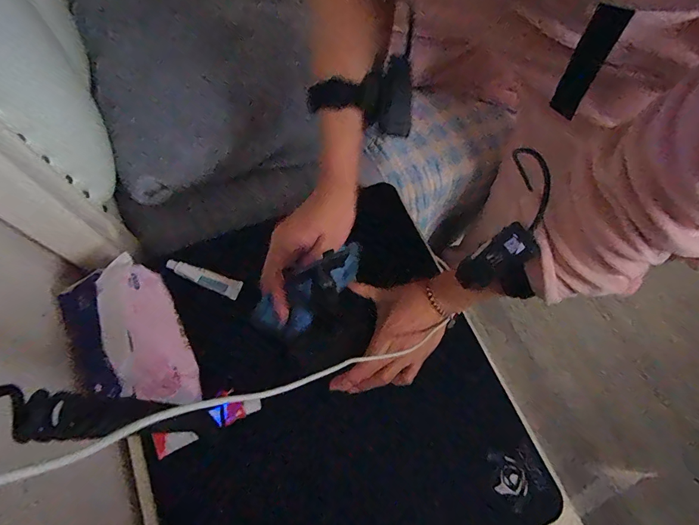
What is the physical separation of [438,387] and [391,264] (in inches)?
6.65

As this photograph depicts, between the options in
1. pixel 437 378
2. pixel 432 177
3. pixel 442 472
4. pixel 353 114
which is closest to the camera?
pixel 353 114

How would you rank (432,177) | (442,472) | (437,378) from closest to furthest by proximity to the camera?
(442,472)
(437,378)
(432,177)

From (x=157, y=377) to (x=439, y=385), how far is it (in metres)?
0.322

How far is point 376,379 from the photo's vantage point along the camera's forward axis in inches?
16.63

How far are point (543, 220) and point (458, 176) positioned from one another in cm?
37.1

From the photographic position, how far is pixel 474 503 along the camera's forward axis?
409mm

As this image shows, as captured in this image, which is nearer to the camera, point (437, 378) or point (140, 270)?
point (140, 270)

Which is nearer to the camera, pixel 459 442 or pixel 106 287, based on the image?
pixel 106 287

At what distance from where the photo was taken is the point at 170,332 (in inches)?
16.36

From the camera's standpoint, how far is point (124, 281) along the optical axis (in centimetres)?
40.5

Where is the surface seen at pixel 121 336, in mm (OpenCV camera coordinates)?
(-234, 75, 395)

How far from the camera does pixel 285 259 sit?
0.369 metres

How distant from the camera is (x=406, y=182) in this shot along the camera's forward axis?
0.638 metres

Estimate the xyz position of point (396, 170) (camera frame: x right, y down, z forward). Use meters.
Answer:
(0.078, -0.151, 0.633)

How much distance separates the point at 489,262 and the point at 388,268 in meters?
0.202

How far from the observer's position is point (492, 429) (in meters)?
0.446

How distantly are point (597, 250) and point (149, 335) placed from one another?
432mm

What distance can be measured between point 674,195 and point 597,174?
50 millimetres

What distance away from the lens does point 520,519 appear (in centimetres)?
40.0

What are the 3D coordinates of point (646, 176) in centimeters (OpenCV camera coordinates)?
(20.1, -5.9, 26.0)

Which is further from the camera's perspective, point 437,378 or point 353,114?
point 437,378

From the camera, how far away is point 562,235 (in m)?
0.317
